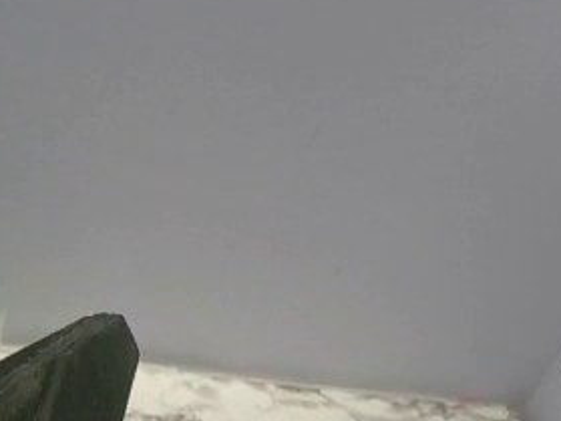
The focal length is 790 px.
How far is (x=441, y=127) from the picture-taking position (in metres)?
0.830

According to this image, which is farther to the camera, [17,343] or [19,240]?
[17,343]

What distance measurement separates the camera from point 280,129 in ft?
2.587

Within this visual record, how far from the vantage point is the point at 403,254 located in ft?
3.047

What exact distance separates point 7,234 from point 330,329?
390 millimetres

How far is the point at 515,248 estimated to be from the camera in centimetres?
96.9

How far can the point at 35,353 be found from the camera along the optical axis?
0.413ft

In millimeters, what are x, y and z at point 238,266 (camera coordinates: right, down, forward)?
(-44, 62, 881)

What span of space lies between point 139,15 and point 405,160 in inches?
12.40

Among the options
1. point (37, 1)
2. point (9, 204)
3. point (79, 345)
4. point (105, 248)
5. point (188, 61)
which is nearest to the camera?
point (79, 345)

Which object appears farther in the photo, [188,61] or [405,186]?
[405,186]

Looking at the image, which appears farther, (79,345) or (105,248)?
(105,248)

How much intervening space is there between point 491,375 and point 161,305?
0.511 metres

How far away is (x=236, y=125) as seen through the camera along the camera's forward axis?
77.5cm

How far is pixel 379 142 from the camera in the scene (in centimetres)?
82.3

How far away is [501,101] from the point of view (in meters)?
0.826

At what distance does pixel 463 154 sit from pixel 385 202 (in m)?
0.102

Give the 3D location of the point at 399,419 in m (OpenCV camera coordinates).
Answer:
(0.159, 0.279, 1.033)

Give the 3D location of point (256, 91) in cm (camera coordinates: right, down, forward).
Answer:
(-2.1, -11.2, 75.8)

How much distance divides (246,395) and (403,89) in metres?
0.413

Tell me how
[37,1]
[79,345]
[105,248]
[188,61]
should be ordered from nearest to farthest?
[79,345]
[37,1]
[188,61]
[105,248]

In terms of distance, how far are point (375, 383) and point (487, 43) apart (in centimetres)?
49.8

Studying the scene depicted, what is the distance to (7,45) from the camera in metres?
0.683
